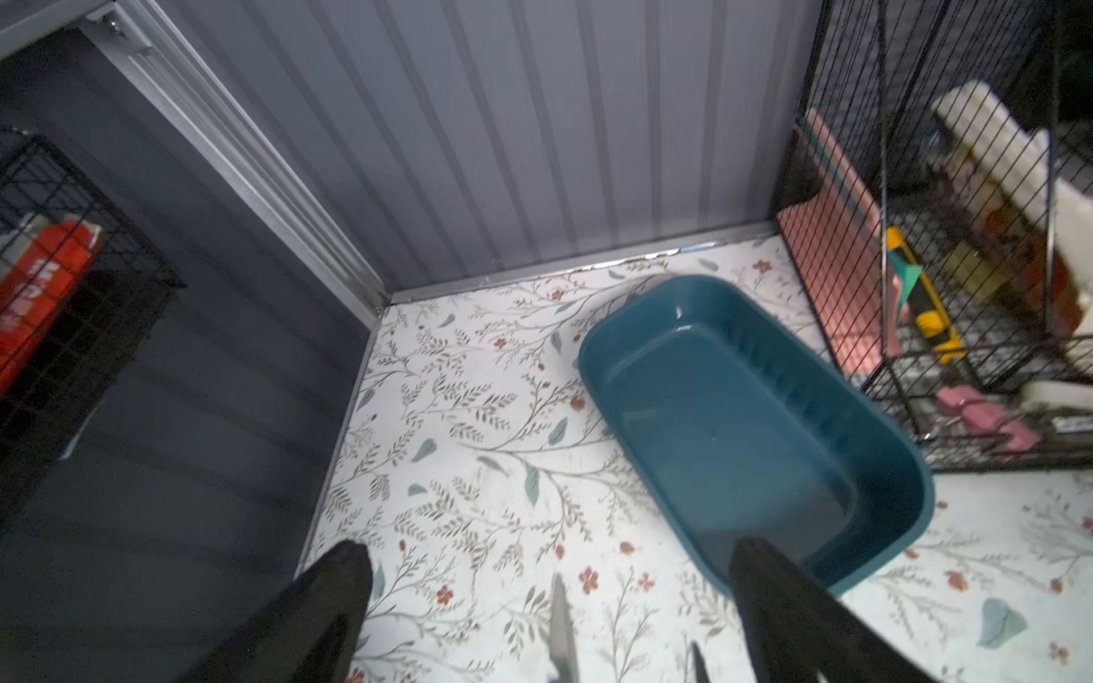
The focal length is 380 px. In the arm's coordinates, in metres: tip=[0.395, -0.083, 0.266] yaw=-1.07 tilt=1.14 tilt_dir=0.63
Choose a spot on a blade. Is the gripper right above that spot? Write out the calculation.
Blade: pixel (563, 650)
Where the gripper would land: (634, 622)
Error right in the image ≈ -0.056 m
Error up in the image ≈ -0.016 m
Image right, in the arm's axes = (cos(yaw), sin(yaw)) = (cos(-1.07), sin(-1.07)) = (0.480, -0.877)
Image up, in the arm's axes = (-sin(yaw), cos(yaw)) = (0.877, 0.480)
Move = error right * image right + error up * image up = -0.056 * (0.480, -0.877) + (-0.016) * (0.877, 0.480) = (-0.041, 0.041) m
New position = tip + move = (0.395, -0.083) + (-0.041, 0.041) = (0.354, -0.042) m
Length of the move = sqrt((-0.041)^2 + 0.041^2) = 0.058 m
Lined up (within 0.02 m)? 0.058 >= 0.02, so no
